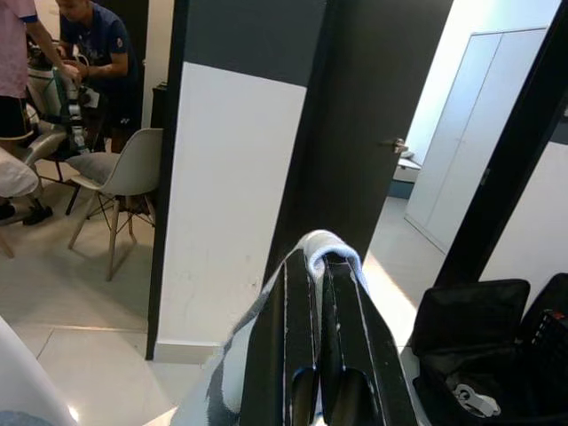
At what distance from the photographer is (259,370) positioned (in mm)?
70

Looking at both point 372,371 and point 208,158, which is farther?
point 208,158

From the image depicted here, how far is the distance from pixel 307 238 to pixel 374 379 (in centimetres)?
4.8

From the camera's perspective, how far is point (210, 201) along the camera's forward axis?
105.1 centimetres

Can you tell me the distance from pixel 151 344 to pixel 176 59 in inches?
34.46

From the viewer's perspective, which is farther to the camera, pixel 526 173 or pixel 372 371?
pixel 526 173

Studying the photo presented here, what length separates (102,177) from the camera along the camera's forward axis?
4.590ft

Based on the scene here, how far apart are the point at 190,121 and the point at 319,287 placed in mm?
943

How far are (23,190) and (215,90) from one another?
811mm

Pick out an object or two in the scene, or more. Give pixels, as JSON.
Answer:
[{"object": "black bag", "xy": [479, 328]}]

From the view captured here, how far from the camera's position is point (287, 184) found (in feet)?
3.57

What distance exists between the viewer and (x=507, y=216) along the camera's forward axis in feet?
4.09

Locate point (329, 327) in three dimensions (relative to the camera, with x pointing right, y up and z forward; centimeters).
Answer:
(1.0, -2.5, 7.9)

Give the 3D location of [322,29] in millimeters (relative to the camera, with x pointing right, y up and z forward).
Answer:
(99, 491, 956)

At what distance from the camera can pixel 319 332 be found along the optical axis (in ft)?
0.27

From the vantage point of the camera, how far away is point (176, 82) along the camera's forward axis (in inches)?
36.11

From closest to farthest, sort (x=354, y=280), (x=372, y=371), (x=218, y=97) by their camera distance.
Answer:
(x=372, y=371), (x=354, y=280), (x=218, y=97)

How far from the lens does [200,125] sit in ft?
3.17
